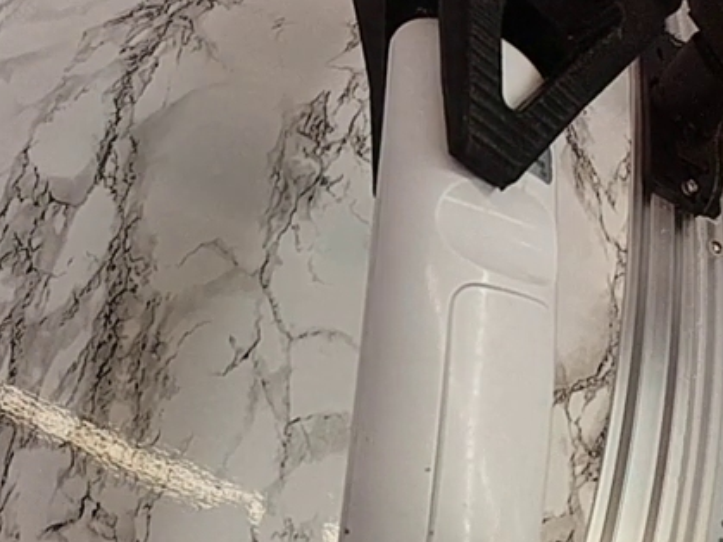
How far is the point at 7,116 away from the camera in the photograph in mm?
296

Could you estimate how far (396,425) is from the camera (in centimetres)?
10.0

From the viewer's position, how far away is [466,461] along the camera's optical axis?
97mm

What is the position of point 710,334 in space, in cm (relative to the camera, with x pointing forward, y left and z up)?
(33.8, -23.1, -3.9)

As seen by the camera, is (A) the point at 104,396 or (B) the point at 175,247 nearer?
(A) the point at 104,396

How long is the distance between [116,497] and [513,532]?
0.197 metres

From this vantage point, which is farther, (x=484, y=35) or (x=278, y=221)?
(x=278, y=221)

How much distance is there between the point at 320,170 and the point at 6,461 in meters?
0.224

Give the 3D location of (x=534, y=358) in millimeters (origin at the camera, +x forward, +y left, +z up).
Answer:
(109, -34, -17)

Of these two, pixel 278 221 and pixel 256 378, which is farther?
pixel 278 221

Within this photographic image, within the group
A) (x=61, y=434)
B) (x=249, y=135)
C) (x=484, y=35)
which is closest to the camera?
(x=484, y=35)

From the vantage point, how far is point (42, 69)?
1.029 ft

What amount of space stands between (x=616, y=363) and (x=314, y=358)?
0.174 m

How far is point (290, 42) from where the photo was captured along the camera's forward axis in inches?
14.15

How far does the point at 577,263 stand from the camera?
0.335 meters

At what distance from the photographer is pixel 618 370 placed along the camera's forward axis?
1.022 ft

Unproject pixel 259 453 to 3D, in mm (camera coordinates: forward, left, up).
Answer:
(253, 46, -83)

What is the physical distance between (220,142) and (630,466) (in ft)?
0.962

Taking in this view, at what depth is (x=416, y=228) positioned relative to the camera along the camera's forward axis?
0.109 meters

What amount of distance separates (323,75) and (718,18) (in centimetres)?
26.9

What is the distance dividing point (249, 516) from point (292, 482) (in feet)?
0.083

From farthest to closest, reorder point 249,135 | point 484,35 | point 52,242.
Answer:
point 249,135
point 52,242
point 484,35

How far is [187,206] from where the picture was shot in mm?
296
